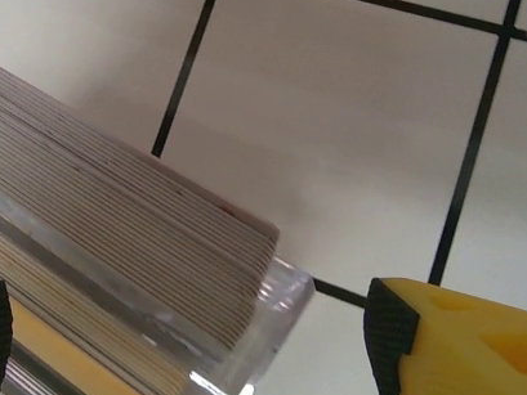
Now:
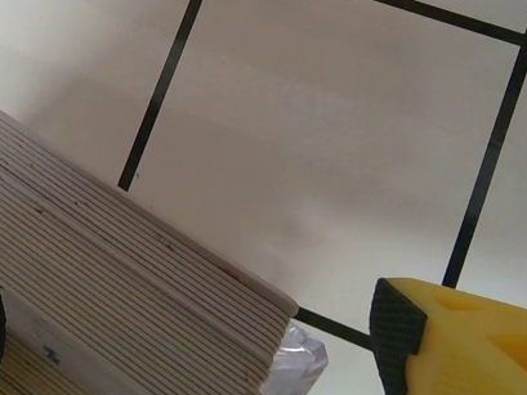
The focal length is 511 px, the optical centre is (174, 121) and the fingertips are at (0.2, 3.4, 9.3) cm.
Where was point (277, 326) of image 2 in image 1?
[265, 250]
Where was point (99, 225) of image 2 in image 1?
[124, 178]
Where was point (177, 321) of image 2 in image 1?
[184, 247]
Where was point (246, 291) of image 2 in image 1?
[240, 224]
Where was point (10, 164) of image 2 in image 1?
[55, 134]
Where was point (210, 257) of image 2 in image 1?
[210, 198]
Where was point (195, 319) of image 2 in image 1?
[199, 246]
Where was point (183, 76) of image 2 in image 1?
[194, 85]
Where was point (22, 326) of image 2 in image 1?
[63, 260]
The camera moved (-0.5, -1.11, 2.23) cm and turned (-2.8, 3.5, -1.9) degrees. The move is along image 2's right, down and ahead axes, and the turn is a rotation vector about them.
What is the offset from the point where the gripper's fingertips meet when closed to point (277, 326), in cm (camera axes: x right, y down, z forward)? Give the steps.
In image 1: (265, 250)
Lens distortion: small
Corrected for the turn = (265, 250) rotated by (2.8, -3.5, 1.9) degrees = (228, 225)
Shift in y = 225 - 326 = -101 px
Pixels from centre = 225 - 121 = 104 px
Depth = (focal length * move down - pixels from centre * move ahead) / shift = (511 * (-1.11) - 104 * 2.23) / (-101) = (-567.21 - 231.92) / (-101) = -799.13 / (-101) = 7.9 cm
Right of the camera = (x - centre x) * depth / focal length = (277 - 174) * 7.9 / 511 = 1.6 cm
Down from the camera = (y - centre y) * depth / focal length = (326 - 121) * 7.9 / 511 = 3.2 cm
Offset = (right, down, depth) - fingertips = (1.6, 3.2, 7.9) - (0.2, 3.4, 9.3) = (1.4, -0.2, -1.4) cm
Between the fingers? yes
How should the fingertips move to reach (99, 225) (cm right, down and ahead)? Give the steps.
In image 1: (124, 178)
Lens distortion: small
Corrected for the turn = (124, 178) rotated by (2.8, -3.5, 1.9) degrees = (91, 151)
Shift in y = 151 - 225 = -74 px
Pixels from centre = 151 - 121 = 30 px
Depth = (focal length * move down - pixels from centre * move ahead) / shift = (511 * (-1.11) - 30 * 2.23) / (-74) = (-567.21 - 66.9) / (-74) = -634.11 / (-74) = 8.6 cm
Right of the camera = (x - centre x) * depth / focal length = (99 - 174) * 8.6 / 511 = -1.3 cm
Down from the camera = (y - centre y) * depth / focal length = (225 - 121) * 8.6 / 511 = 1.8 cm
Offset = (right, down, depth) - fingertips = (-1.3, 1.8, 8.6) - (0.2, 3.4, 9.3) = (-1.5, -1.6, -0.7) cm
Between the fingers? no
